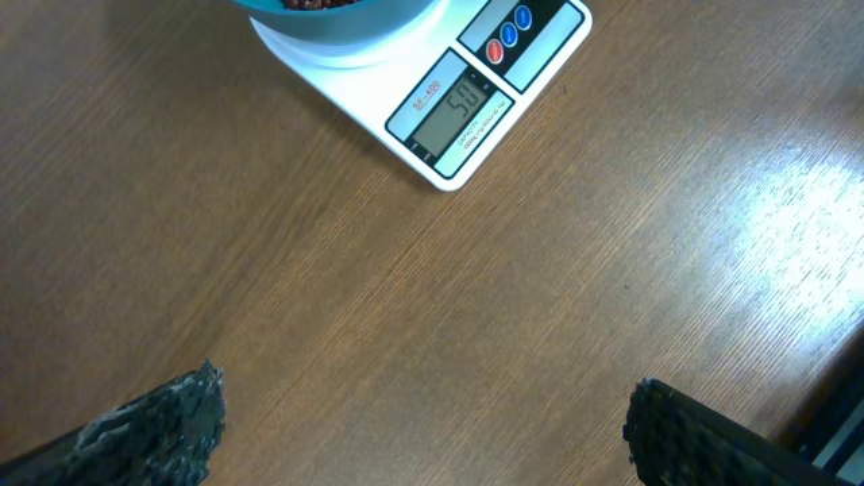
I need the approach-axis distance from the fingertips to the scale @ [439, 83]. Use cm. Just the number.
22.8

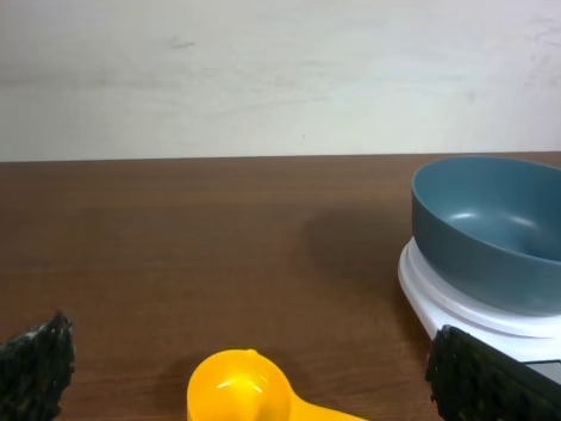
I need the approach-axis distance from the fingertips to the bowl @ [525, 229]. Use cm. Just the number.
24.7

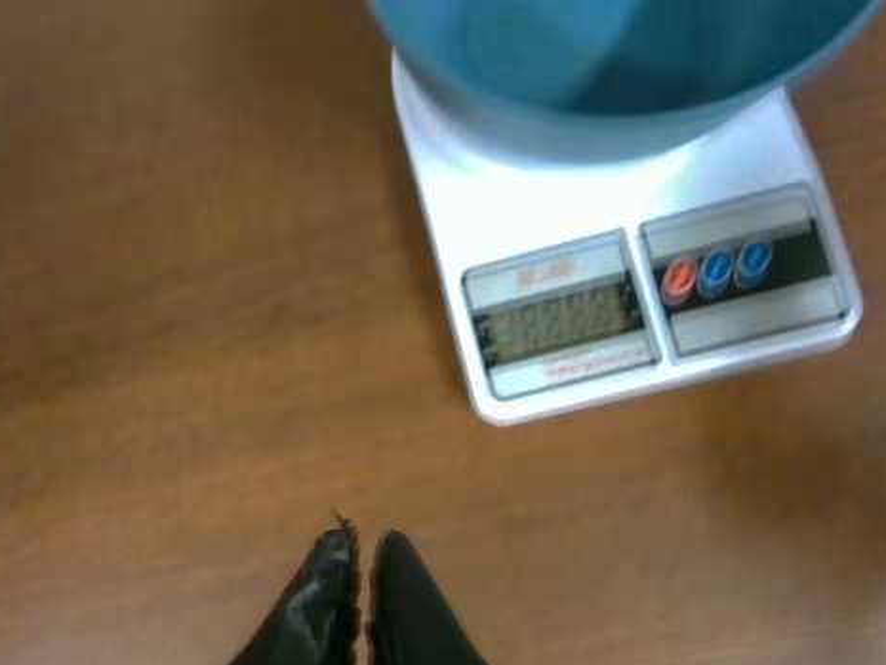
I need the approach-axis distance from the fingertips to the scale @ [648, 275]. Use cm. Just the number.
16.5

